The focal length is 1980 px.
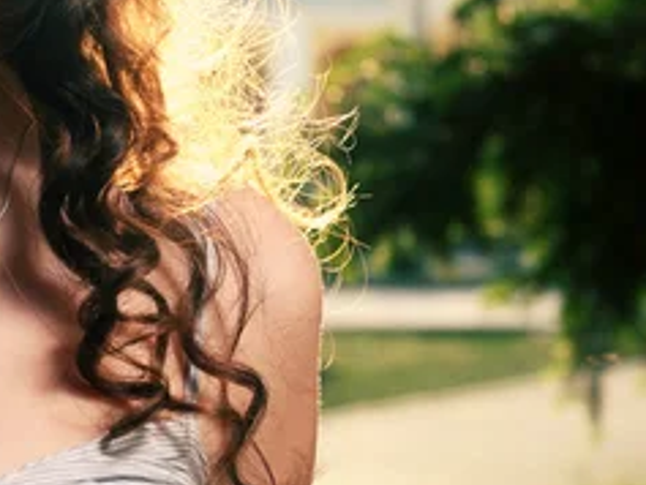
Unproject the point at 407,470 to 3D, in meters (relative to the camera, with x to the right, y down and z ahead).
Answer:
(0.57, 1.55, 13.48)

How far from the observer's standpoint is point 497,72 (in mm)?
5132

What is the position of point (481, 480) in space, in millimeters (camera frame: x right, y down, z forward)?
(996, 1505, 12530)

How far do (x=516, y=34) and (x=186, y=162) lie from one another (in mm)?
3612

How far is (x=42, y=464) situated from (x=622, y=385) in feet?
52.7

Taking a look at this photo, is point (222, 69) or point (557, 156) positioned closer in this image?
point (222, 69)

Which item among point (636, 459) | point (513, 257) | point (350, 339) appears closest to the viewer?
point (513, 257)

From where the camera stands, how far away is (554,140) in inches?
201

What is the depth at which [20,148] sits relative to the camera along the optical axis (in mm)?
1566

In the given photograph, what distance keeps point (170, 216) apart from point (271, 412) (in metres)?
0.17

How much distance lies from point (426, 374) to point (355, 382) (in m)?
1.22

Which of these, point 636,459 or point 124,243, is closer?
point 124,243

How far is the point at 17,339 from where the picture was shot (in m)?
1.44

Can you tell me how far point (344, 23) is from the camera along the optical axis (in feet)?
93.7

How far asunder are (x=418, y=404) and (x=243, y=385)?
16.1 metres

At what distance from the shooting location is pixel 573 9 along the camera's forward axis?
554cm

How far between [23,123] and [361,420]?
1503cm

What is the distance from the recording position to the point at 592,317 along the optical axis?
521 cm

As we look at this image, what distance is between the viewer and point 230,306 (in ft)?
5.00

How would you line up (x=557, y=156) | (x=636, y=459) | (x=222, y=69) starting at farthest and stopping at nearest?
(x=636, y=459), (x=557, y=156), (x=222, y=69)

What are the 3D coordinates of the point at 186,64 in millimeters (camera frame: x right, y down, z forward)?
(-120, -157, 1740)

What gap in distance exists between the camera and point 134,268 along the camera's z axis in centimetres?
148

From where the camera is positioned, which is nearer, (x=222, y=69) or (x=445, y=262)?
(x=222, y=69)
